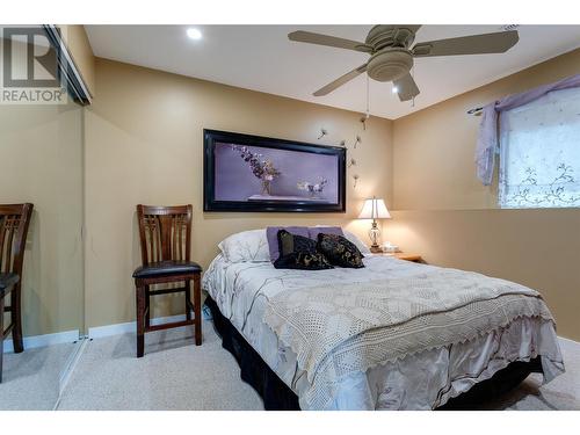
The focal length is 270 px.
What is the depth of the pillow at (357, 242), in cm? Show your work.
Edges: (344, 230), (369, 254)
Real size ≈ 37.7 cm
Size in pixels = √((369 - 344)² + (254 - 230)²) = 35 px
Depth = focal length × real size / size in pixels = 270 × 37.7 / 35 = 290.8 cm
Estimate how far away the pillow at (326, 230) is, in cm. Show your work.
Edges: (309, 233), (342, 229)
Real size ≈ 35.1 cm
Size in pixels = √((342 - 309)² + (233 - 229)²) = 33 px
Depth = focal length × real size / size in pixels = 270 × 35.1 / 33 = 287.2 cm
